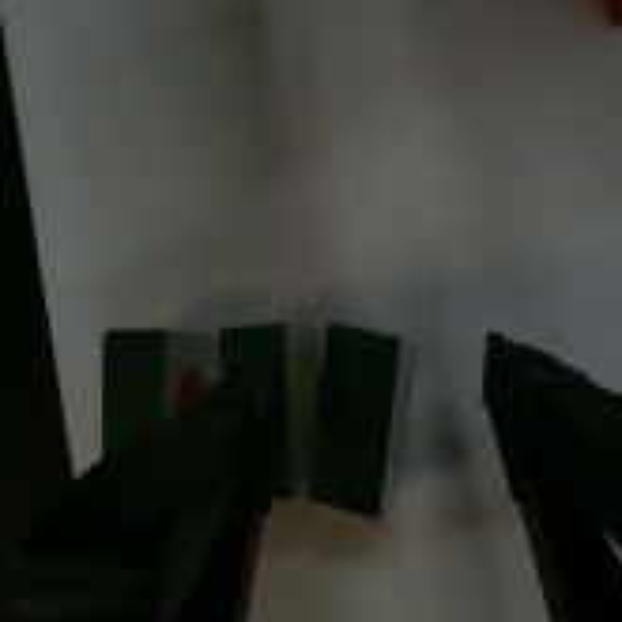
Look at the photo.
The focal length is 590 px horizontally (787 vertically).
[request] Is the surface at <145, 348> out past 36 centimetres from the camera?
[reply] Nope
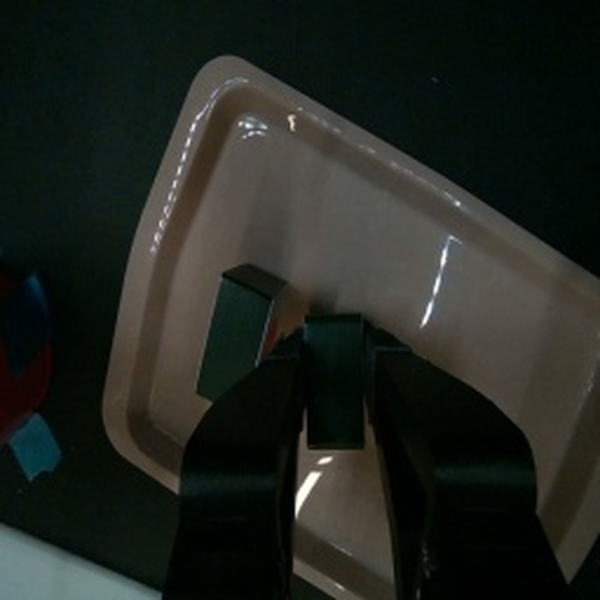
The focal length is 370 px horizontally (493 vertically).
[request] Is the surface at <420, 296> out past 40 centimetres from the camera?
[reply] Nope
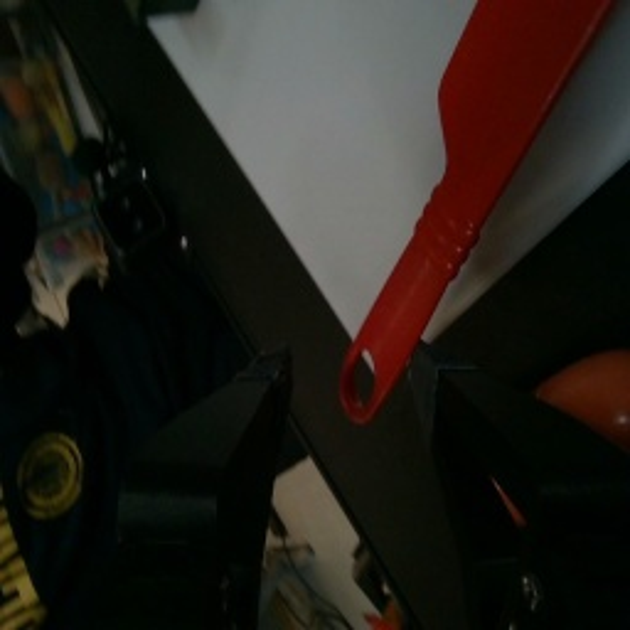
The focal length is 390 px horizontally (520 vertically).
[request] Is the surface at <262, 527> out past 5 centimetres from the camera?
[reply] Yep
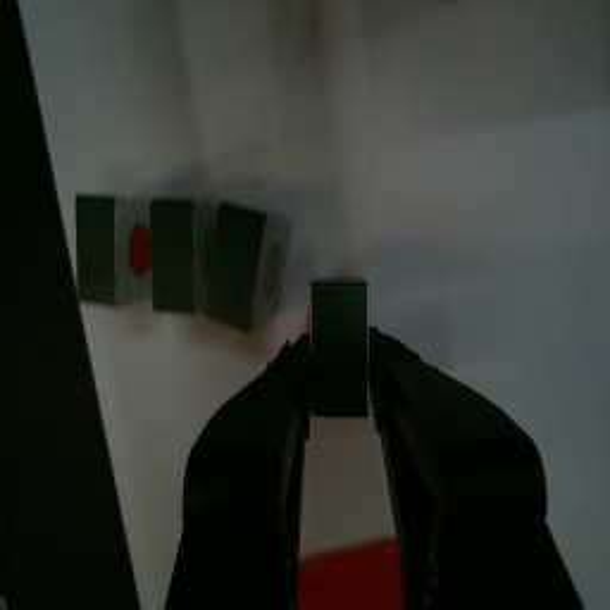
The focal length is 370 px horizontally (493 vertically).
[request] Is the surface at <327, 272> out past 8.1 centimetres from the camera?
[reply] Yep
